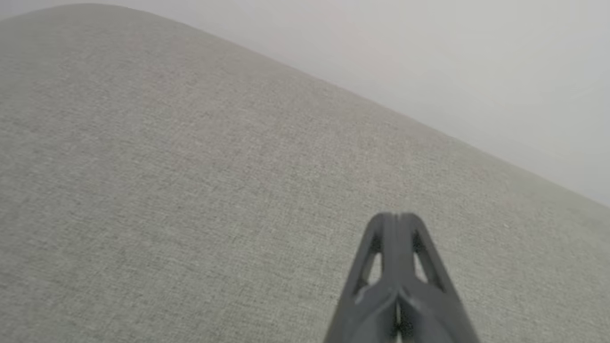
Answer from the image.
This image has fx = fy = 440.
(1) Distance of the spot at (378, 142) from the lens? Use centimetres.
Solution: 40.0 centimetres
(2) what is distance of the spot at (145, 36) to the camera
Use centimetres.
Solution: 45.8 centimetres
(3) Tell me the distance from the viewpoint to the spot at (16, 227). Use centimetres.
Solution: 24.0 centimetres
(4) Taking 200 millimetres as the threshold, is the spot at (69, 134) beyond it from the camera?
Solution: Yes
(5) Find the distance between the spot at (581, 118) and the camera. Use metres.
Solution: 0.617 metres
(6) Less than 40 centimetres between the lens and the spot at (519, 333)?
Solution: Yes
